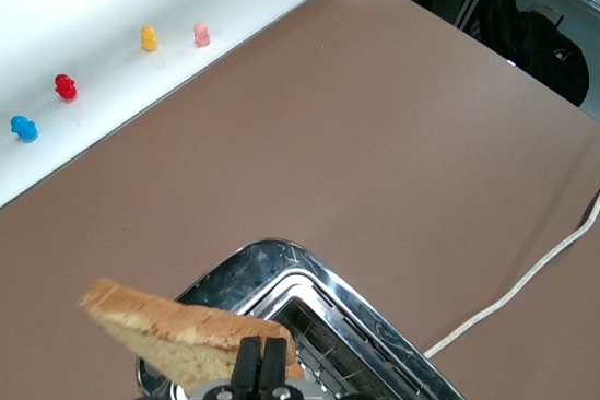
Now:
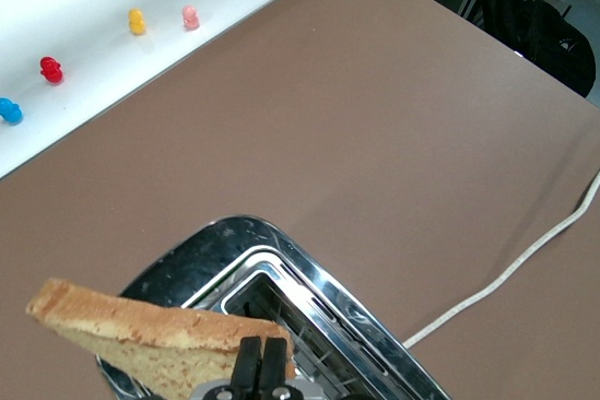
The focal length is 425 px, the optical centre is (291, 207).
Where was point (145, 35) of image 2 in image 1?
[157, 51]
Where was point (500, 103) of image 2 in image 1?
[505, 118]
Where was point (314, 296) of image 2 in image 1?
[345, 317]
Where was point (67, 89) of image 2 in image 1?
[80, 105]
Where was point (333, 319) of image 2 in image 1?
[366, 340]
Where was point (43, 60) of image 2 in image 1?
[57, 78]
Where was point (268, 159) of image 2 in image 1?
[282, 175]
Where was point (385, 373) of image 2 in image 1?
[418, 392]
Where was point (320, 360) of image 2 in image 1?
[345, 377]
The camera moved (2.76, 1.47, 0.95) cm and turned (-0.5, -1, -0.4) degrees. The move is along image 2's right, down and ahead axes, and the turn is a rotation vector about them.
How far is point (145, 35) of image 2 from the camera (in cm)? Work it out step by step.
In image 1: (157, 51)
Lens distortion: small
Corrected for the turn = (157, 51) rotated by (0.5, 1, 0.4) degrees = (166, 47)
Parallax in x = 166 - 145 = 21 px
Pixels from centre = 166 - 291 = -125 px
Depth = (focal length * move right - pixels from centre * move ahead) / parallax = (425 * 2.76 - (-125) * 0.95) / 21 = (1173 - (-118.75)) / 21 = 1291.75 / 21 = 61.5 cm
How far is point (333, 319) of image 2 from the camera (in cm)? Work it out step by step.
In image 1: (366, 340)
Lens distortion: small
Corrected for the turn = (366, 340) rotated by (0.5, 1, 0.4) degrees = (373, 337)
Parallax in x = 373 - 333 = 40 px
Pixels from centre = 373 - 291 = 82 px
Depth = (focal length * move right - pixels from centre * move ahead) / parallax = (425 * 2.76 - 82 * 0.95) / 40 = (1173 - 77.9) / 40 = 1095.1 / 40 = 27.4 cm
